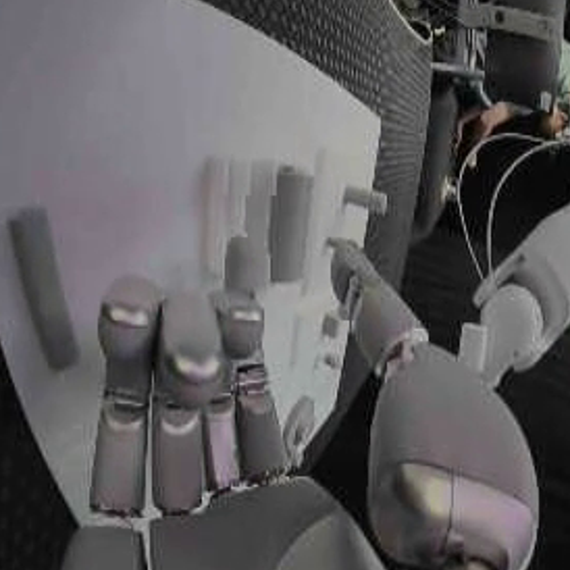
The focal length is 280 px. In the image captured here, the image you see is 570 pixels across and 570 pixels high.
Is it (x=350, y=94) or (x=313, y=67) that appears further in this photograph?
(x=350, y=94)

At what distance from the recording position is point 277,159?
0.20m

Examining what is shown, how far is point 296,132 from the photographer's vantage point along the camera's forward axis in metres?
0.21

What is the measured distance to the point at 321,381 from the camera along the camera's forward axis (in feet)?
1.26

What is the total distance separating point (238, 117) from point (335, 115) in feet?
0.43

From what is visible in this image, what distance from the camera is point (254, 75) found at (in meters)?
0.17

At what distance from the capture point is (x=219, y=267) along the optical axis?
177 millimetres

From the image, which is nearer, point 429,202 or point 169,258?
point 169,258

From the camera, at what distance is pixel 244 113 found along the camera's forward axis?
166 millimetres

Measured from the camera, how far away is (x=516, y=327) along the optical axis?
0.25 m

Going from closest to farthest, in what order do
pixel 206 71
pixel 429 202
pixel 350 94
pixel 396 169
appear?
pixel 206 71 → pixel 350 94 → pixel 396 169 → pixel 429 202

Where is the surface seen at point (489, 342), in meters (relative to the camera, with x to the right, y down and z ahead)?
(0.237, 0.048, 0.270)

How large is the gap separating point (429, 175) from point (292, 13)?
140.3cm

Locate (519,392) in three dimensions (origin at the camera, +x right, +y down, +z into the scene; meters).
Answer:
(1.234, 0.422, 1.116)

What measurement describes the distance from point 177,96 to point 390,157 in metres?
0.39

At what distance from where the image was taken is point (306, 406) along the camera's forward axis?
1.119ft

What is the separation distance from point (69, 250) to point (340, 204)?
0.837ft

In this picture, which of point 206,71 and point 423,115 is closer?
point 206,71

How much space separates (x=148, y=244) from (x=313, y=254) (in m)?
0.16

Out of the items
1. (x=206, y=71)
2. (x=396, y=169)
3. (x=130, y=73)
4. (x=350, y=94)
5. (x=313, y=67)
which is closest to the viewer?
(x=130, y=73)

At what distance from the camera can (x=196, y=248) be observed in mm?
161

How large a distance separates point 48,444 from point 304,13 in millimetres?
284

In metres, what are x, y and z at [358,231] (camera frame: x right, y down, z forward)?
(0.101, -0.059, 0.375)
